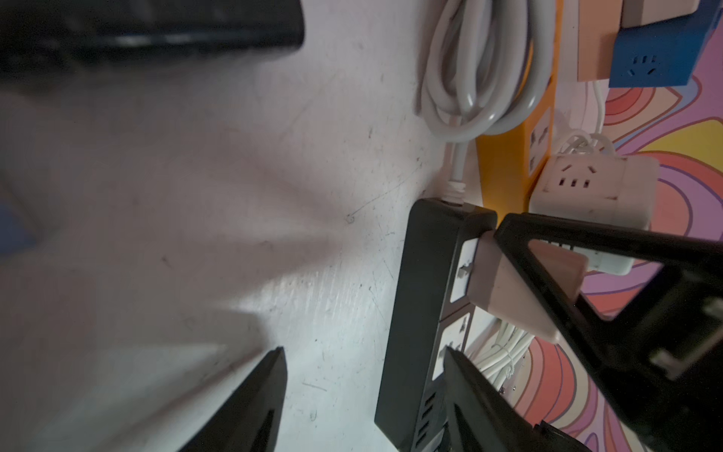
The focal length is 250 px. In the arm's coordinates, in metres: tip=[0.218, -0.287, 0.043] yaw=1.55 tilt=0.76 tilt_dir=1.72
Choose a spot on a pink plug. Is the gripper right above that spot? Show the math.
Pink plug: at (504, 289)
Going straight down, the gripper lands at: (316, 320)
Error right in the picture ≈ 0.085 m
Error up in the picture ≈ 0.002 m
Picture right, in the arm's axes = (cos(yaw), sin(yaw)) = (cos(1.55), sin(1.55)) = (0.021, 1.000)
Picture up, in the arm's axes = (-sin(yaw), cos(yaw)) = (-1.000, 0.021)
Move = error right × picture right + error up × picture up = 0.085 × (0.021, 1.000) + 0.002 × (-1.000, 0.021) = (0.000, 0.085) m
Target = tip + move = (0.218, -0.287) + (0.000, 0.085) = (0.218, -0.202) m
Length of the move = √(0.000² + 0.085²) = 0.085 m
Lined up (within 0.02 m)? 0.085 ≥ 0.02, so no
